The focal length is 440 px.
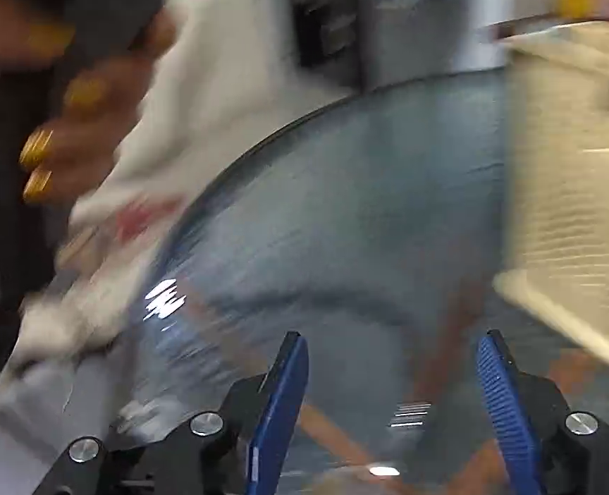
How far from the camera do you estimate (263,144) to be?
0.473 m

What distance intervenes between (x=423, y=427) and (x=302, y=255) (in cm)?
15.9

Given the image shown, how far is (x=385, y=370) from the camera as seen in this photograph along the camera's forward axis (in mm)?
234

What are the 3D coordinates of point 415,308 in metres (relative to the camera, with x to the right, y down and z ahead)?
(0.068, 0.038, 0.262)

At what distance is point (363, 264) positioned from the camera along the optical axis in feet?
0.992

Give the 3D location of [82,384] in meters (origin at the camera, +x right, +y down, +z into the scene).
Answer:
(-0.258, 0.153, 0.429)

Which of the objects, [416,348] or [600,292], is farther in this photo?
[416,348]

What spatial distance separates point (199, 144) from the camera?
111.6 centimetres

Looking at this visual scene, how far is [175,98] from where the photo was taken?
1.017m

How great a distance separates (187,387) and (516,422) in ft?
0.707

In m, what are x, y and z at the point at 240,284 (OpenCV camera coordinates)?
(-0.047, 0.026, 0.311)

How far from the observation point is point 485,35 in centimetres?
84.4

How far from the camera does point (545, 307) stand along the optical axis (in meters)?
0.229

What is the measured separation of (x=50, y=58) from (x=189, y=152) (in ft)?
3.488

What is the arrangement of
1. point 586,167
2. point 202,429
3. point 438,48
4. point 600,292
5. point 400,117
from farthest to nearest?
point 438,48 > point 400,117 > point 600,292 > point 586,167 > point 202,429

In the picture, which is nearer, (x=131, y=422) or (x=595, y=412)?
(x=595, y=412)

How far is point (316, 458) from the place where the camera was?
20.2cm

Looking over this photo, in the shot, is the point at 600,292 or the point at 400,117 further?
the point at 400,117

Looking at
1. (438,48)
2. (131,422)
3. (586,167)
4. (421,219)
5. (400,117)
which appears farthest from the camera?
(438,48)

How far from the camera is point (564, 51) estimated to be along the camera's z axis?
5.52 inches

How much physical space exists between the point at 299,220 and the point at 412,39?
2.399 ft

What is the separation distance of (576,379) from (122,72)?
0.819ft

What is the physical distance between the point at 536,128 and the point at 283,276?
195mm
